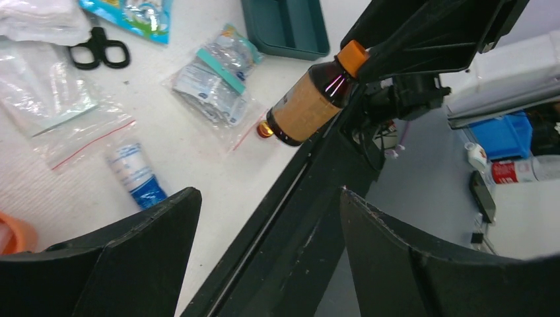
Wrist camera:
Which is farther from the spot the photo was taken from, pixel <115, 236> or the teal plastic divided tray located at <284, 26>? The teal plastic divided tray located at <284, 26>.
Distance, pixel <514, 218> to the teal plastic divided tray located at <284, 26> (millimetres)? 2650 mm.
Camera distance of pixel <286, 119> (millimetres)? 247 mm.
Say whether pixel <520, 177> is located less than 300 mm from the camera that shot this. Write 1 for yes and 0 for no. 0
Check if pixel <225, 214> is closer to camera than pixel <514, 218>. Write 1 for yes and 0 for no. 1
